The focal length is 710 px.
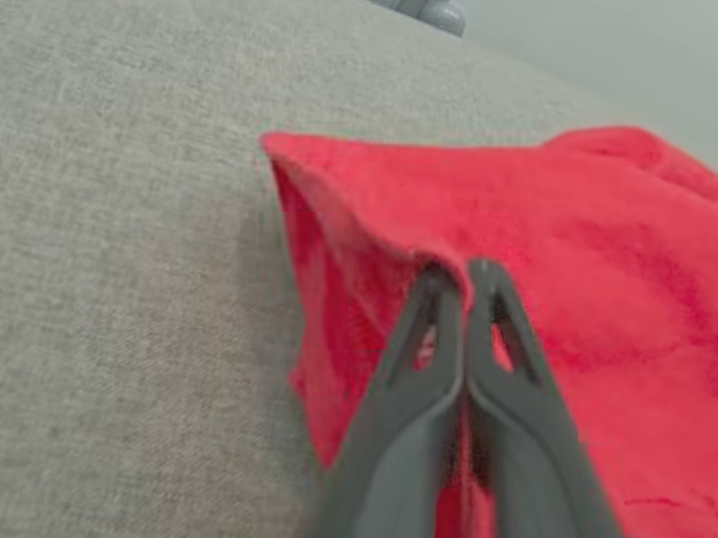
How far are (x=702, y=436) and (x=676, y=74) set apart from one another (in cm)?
58.2

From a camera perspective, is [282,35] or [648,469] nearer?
[648,469]

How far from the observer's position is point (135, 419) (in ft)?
0.481

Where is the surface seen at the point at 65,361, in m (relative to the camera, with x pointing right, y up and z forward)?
(-0.058, -0.018, 0.149)

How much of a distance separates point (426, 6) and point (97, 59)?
467mm

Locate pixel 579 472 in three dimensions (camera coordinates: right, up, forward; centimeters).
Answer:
(2.2, -2.0, 6.9)

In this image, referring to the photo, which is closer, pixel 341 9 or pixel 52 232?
pixel 52 232

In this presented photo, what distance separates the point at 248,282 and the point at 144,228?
1.09 inches

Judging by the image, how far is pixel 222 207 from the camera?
0.616 ft

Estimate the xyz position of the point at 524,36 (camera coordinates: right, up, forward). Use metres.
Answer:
(0.155, 0.218, 0.638)

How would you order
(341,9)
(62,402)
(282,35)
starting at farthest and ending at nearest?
1. (341,9)
2. (282,35)
3. (62,402)

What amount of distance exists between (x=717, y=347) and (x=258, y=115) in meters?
0.149

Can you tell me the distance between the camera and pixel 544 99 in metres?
0.305

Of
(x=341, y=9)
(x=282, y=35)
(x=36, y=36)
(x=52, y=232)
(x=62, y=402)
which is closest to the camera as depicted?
(x=62, y=402)

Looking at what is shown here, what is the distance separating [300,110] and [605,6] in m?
0.490

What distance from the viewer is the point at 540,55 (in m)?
0.651

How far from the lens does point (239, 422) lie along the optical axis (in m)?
0.154

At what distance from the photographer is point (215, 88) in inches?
8.55

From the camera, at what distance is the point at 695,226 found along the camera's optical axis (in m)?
0.179

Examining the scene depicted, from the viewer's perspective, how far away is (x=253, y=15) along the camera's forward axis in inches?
10.05

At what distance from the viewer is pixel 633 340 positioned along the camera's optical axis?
175 mm

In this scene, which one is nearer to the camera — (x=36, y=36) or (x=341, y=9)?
(x=36, y=36)

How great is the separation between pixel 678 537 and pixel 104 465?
124mm
